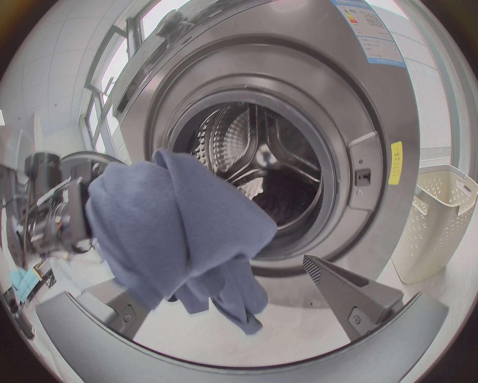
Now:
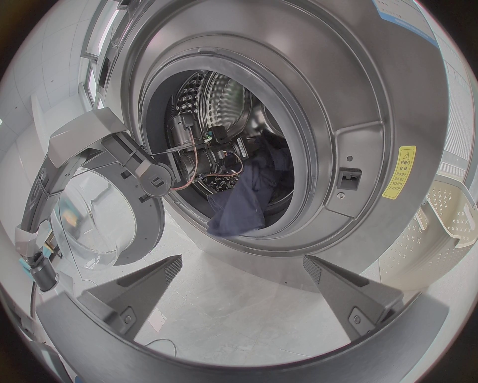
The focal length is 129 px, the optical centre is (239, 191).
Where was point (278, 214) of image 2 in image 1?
[303, 228]
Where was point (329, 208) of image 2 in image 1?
[352, 206]
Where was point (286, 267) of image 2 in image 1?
[313, 284]
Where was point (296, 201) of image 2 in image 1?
[325, 205]
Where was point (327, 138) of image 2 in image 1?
[342, 149]
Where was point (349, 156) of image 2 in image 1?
[360, 160]
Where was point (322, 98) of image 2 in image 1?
[337, 122]
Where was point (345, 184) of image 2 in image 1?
[361, 182]
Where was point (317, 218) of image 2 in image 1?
[343, 219]
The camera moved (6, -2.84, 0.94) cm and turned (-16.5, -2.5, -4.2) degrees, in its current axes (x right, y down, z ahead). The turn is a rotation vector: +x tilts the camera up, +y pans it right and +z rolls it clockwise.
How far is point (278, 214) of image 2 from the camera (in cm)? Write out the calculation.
Same point in image 1: (303, 228)
Lens distortion: too large to triangulate
Estimated depth ≈ 23.1 cm
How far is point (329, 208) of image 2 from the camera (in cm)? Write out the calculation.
Same point in image 1: (352, 206)
Lens distortion: too large to triangulate
Estimated depth ≈ 13.3 cm
